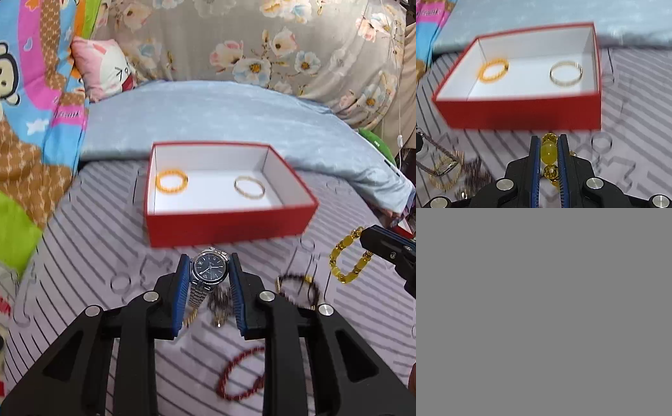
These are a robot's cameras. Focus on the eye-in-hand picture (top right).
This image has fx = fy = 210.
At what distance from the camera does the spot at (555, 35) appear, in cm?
Its depth is about 37 cm.
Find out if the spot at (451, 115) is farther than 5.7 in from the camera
Yes
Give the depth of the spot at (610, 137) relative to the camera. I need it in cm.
I'd estimate 26 cm.
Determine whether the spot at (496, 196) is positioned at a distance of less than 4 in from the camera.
Yes
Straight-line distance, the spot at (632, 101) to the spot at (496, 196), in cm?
Roughly 26 cm in a straight line.
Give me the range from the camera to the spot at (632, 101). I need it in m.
It's about 0.29 m away.
